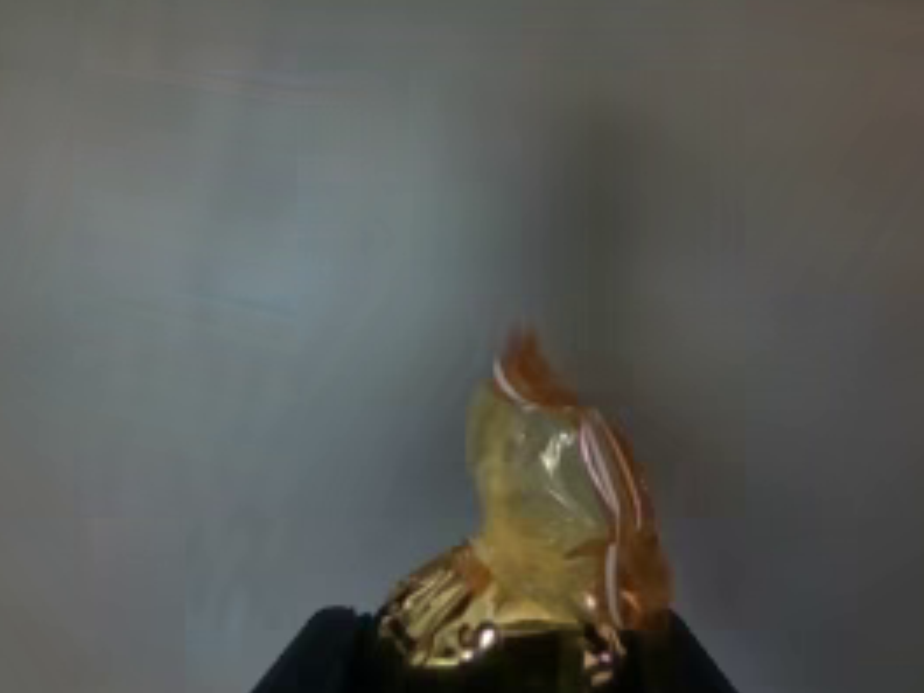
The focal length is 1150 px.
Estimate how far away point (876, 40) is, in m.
0.218
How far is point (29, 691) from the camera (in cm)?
22.3
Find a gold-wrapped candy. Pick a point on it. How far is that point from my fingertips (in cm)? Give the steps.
Where the fingertips would meet: at (519, 615), depth ≈ 9.9 cm
Gold-wrapped candy: at (509, 617), depth ≈ 8.3 cm
Forward = object depth − fingertip depth = 8.3 − 9.9 = -1.6 cm
Right of the fingertips ≈ -0.1 cm
Down from the fingertips ≈ -0.5 cm
Straight-line distance = √(forward² + right² + down²) = √((-1.6)² + (-0.1)² + (-0.5)²) = 1.7 cm
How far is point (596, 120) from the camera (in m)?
0.220
